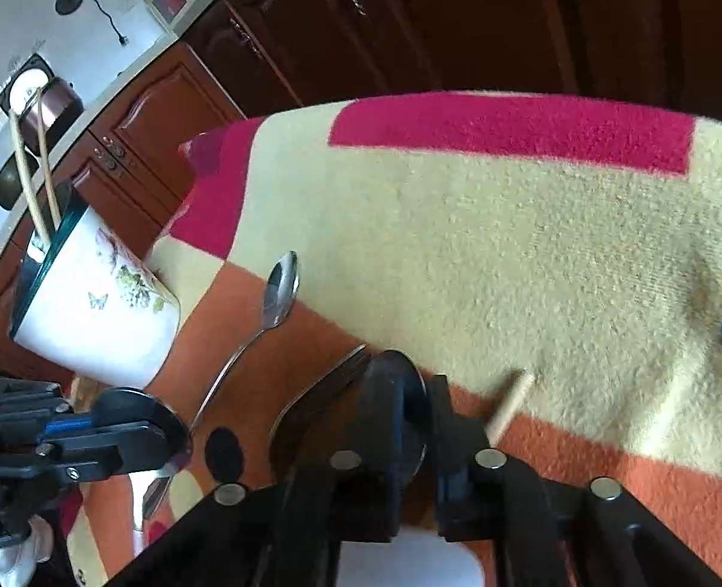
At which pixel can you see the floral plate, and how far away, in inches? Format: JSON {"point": null, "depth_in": null}
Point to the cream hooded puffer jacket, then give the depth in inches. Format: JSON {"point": null, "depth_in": null}
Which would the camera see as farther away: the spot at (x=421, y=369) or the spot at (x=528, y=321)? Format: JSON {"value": "spot at (x=421, y=369)"}
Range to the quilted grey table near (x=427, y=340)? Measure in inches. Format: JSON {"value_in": null}
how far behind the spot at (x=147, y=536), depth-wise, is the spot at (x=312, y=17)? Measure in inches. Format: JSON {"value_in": 16.3}
